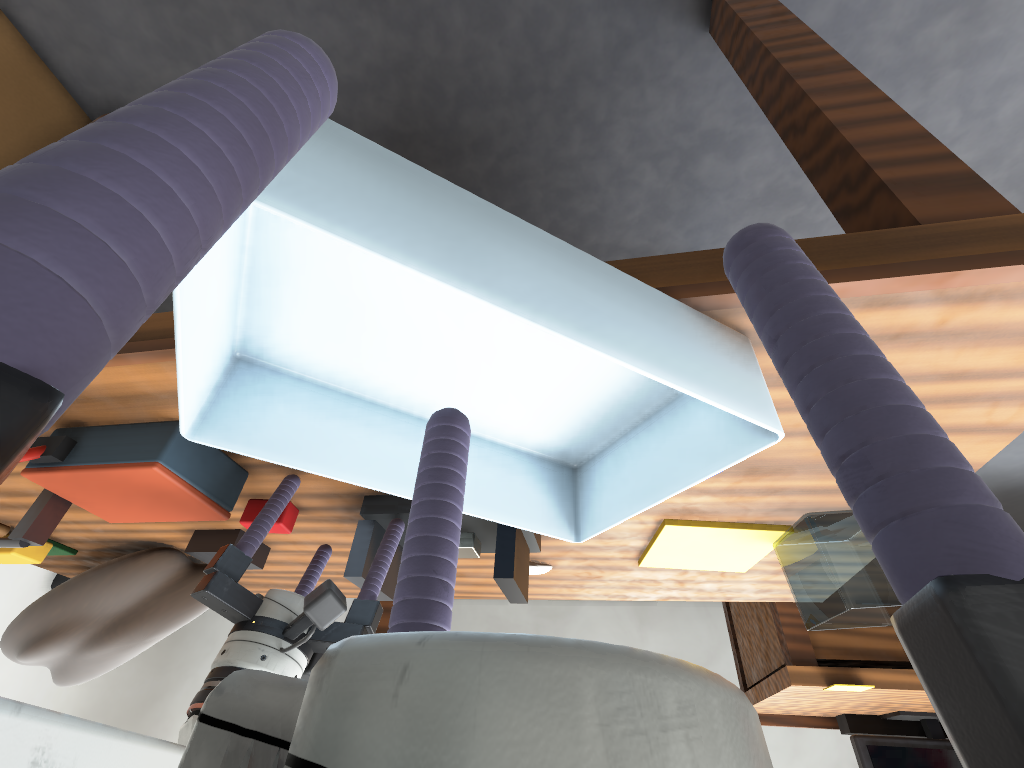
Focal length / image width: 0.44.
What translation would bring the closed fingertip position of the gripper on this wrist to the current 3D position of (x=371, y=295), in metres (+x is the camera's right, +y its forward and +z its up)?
(-0.085, 0.150, 0.022)

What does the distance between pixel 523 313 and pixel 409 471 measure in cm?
19.8

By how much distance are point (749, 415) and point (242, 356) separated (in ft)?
1.090

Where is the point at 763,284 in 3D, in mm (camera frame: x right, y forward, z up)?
(56, 105, 22)

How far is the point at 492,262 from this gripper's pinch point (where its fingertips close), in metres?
0.074

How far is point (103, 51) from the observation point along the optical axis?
0.868 meters

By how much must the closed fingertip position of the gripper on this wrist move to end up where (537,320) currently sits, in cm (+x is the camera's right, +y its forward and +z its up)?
(1.2, 6.4, -0.5)

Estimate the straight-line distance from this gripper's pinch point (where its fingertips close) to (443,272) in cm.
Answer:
5.9

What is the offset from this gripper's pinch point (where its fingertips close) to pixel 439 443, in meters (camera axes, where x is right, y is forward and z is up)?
(-0.024, 0.024, -0.052)

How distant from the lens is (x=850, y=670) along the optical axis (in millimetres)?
1357

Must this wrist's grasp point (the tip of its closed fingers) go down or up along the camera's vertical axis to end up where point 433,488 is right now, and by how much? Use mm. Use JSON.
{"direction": "down", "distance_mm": 65}

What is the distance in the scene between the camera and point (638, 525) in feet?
1.769

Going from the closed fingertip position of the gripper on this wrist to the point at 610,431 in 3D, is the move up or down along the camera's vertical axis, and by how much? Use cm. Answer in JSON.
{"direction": "down", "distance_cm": 7.1}

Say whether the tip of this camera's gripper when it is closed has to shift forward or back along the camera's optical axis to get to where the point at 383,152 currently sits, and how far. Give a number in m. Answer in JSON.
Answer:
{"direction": "forward", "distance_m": 0.076}

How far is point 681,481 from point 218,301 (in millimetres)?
298

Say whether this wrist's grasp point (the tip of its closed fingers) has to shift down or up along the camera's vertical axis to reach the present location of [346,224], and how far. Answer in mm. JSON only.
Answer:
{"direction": "up", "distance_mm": 28}

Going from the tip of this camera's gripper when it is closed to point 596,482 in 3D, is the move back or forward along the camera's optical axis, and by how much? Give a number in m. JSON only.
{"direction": "forward", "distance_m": 0.260}

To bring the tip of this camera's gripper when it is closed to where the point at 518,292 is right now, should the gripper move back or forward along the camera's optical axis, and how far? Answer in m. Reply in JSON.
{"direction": "forward", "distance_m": 0.068}

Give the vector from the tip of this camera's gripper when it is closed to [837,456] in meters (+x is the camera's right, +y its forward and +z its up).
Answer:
(0.055, -0.059, -0.044)

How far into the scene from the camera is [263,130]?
0.228ft
